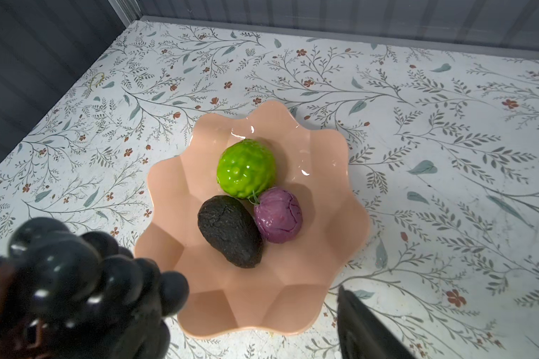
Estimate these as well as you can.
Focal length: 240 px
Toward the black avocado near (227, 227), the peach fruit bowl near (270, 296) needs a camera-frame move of 44 mm to the left, 59 mm up and 20 mm forward.
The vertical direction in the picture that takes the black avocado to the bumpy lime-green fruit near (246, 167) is up.
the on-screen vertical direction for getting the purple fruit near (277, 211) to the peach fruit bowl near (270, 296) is down
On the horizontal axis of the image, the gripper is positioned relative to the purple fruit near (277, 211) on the left.
